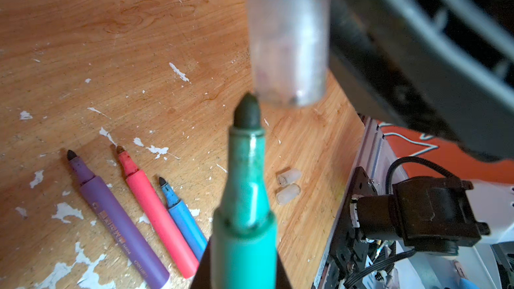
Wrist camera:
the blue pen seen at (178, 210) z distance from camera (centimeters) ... 19
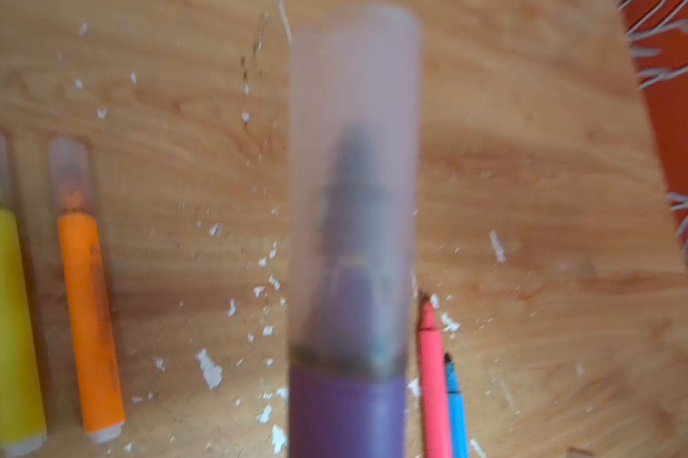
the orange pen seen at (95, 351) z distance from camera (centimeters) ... 15
